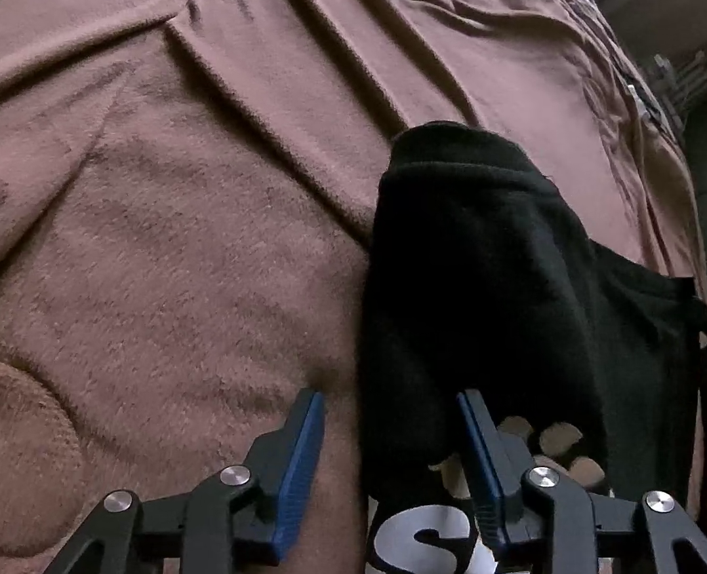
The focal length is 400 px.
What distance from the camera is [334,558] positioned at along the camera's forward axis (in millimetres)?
104

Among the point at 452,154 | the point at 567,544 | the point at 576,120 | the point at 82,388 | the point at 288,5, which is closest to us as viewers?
the point at 567,544

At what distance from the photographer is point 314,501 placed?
0.108m

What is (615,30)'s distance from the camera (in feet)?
3.234

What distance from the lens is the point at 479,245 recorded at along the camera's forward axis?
11.3 centimetres

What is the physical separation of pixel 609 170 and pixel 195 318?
38.8 centimetres

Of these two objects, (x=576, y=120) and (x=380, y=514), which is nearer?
(x=380, y=514)

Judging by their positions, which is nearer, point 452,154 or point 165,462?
point 165,462

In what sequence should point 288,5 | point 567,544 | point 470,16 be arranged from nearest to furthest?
1. point 567,544
2. point 288,5
3. point 470,16

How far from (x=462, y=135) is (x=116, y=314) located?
0.122 m

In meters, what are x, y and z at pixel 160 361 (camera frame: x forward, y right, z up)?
(0.098, -0.052, -0.019)

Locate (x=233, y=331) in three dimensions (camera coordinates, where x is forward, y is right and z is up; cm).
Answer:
(11.2, -3.4, -1.3)

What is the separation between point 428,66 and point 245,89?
0.121 metres

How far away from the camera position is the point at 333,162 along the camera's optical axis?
0.148 m

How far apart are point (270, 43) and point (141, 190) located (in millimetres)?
93

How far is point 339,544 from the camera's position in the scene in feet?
0.349

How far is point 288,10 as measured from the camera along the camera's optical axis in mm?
166

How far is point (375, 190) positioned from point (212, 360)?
0.295 ft

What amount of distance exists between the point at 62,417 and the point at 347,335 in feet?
0.298

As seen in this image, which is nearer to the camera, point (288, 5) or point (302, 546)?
point (302, 546)

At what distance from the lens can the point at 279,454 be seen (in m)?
0.085

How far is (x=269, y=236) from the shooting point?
0.415 feet

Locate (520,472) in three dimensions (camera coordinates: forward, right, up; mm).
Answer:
(76, 36, -40)
